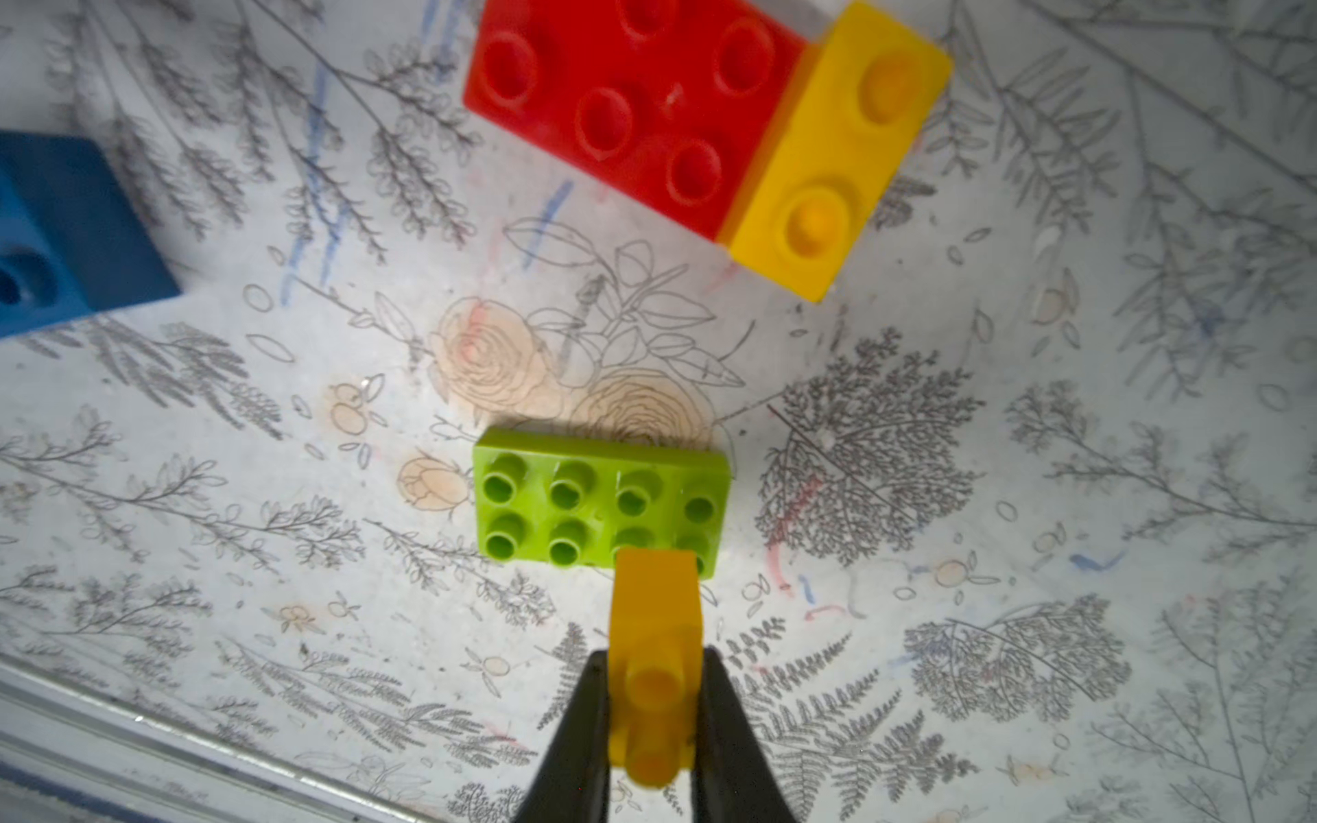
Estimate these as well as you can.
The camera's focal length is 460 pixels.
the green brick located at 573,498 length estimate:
2.4 inches
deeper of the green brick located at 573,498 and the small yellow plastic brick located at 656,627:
the green brick
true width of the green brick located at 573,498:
1.3 inches
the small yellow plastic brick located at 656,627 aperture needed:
0.6 inches
